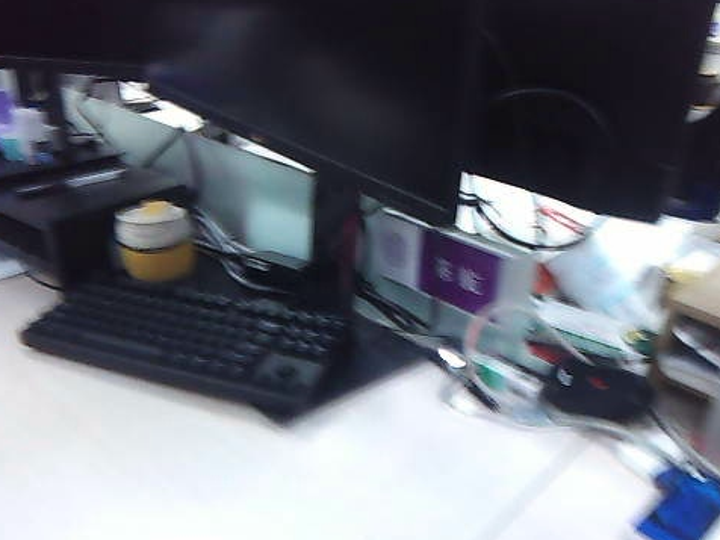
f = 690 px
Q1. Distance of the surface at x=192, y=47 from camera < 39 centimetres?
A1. no

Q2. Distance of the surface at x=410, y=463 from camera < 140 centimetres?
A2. yes

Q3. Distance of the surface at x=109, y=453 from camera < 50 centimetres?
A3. no

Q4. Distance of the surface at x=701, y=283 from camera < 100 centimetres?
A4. yes

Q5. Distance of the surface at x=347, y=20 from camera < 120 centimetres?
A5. yes

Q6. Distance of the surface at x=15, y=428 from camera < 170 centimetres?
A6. yes

